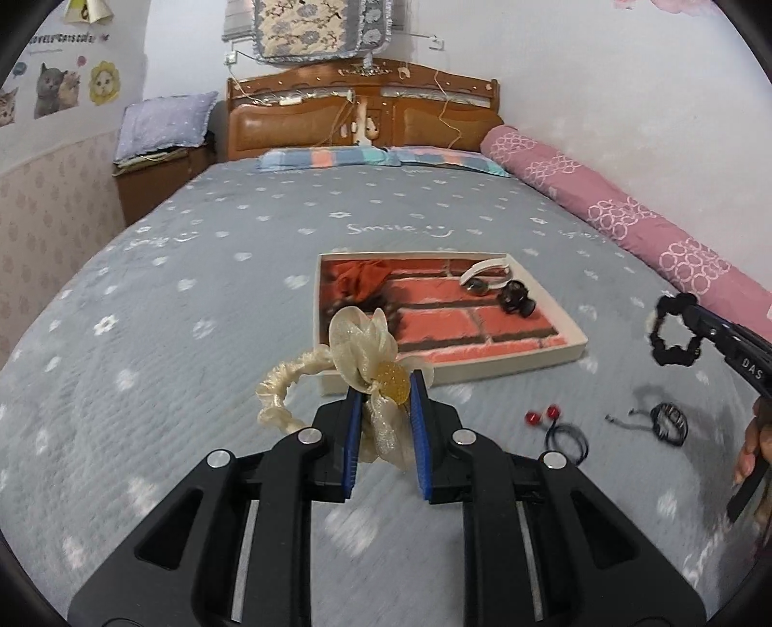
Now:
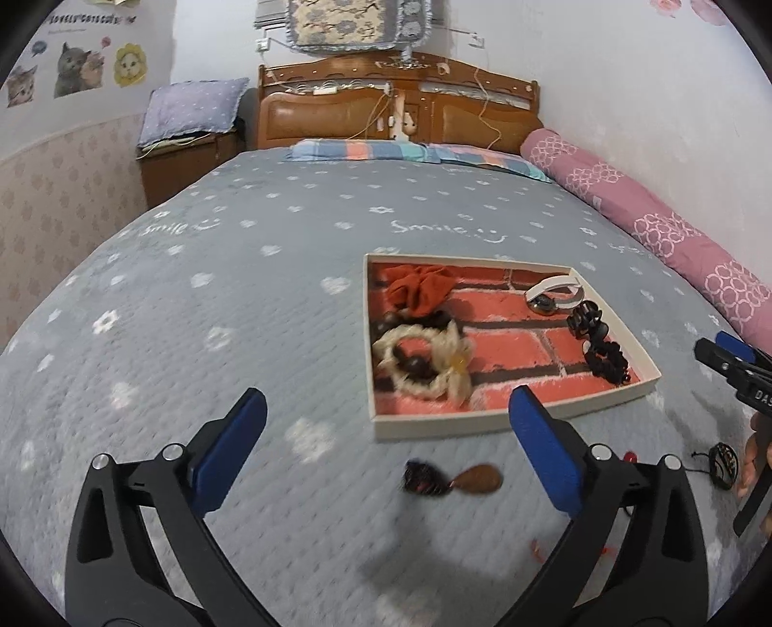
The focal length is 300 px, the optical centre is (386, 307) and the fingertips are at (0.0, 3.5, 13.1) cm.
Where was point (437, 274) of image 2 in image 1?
[373, 265]
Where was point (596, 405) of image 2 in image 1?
[520, 367]
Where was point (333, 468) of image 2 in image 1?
[293, 415]
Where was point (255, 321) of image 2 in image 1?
[232, 313]
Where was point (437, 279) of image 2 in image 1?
[373, 270]
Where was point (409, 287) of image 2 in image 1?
[350, 278]
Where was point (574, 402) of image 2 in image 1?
[489, 364]
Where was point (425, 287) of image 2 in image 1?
[363, 277]
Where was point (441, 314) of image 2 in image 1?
[380, 299]
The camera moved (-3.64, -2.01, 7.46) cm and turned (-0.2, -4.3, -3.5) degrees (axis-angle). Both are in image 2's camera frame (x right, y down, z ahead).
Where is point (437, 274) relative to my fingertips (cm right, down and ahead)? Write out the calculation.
Match in image 1: (373, 265)
Lens distortion: small
Corrected for the turn = (373, 265) rotated by (0.2, 4.3, 3.5) degrees = (398, 264)
Parallax in x = 398 - 437 = -39 px
Pixels from centre = 398 - 386 = 12 px
Depth = (focal length * move right - pixels from centre * move ahead) / parallax = (300 * (-3.64) - 12 * 7.46) / (-39) = (-1092 - 89.52) / (-39) = -1181.52 / (-39) = 30.3 cm
Right of the camera ~ 5.3 cm
Down from the camera ~ -3.4 cm
Offset = (right, down, depth) - fingertips = (5.3, -3.4, 30.3) - (0.0, 3.5, 13.1) = (5.3, -6.9, 17.2) cm
Between the fingers? no
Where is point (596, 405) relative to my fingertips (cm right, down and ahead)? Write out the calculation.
Match in image 1: (520, 367)
Lens distortion: too large to triangulate
Depth by eye ~ 22.4 cm
Right of the camera ~ 20.3 cm
Down from the camera ~ 9.5 cm
Offset = (right, down, depth) - fingertips = (20.3, 9.5, 22.4) - (0.0, 3.5, 13.1) = (20.3, 6.0, 9.3) cm
Between the fingers? no
